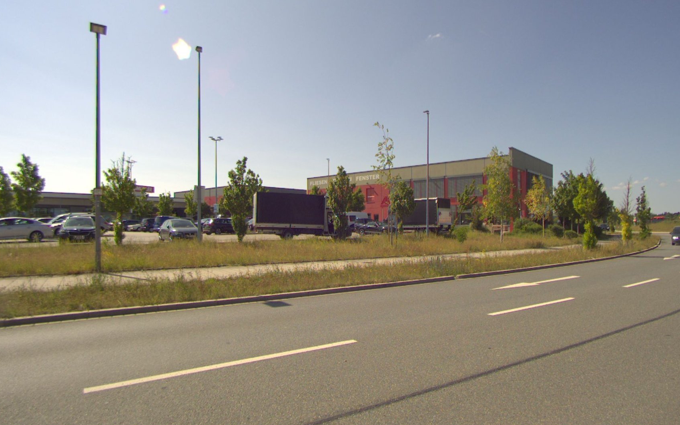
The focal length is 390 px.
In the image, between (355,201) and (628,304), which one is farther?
(355,201)

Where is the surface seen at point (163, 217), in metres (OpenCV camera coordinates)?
(-19.61, 0.54, 43.29)

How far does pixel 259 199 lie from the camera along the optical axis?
27.7 metres

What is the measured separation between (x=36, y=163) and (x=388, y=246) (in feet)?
90.5

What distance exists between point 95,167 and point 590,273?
51.7 ft

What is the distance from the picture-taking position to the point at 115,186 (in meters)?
18.8

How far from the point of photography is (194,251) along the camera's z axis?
50.6ft

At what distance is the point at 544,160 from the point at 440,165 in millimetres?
18978

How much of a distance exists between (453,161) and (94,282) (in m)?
64.5

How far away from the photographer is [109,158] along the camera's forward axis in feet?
60.8

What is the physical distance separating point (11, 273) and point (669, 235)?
50.7 metres

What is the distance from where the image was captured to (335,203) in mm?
27018

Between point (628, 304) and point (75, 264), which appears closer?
point (628, 304)

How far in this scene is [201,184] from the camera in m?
21.8

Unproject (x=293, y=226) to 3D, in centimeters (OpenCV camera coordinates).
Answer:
(-346, 100, 2897)

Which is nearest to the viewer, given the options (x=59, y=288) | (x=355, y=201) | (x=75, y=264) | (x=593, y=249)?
(x=59, y=288)

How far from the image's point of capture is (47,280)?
980 cm

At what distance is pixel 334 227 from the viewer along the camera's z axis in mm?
27438

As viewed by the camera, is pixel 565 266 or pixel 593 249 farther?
pixel 593 249

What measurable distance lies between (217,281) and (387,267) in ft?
17.8

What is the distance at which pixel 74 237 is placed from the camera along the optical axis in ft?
57.5

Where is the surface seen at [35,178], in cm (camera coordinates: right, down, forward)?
(-2276, -242, 2895)

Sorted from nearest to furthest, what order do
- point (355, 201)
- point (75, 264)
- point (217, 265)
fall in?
point (75, 264)
point (217, 265)
point (355, 201)
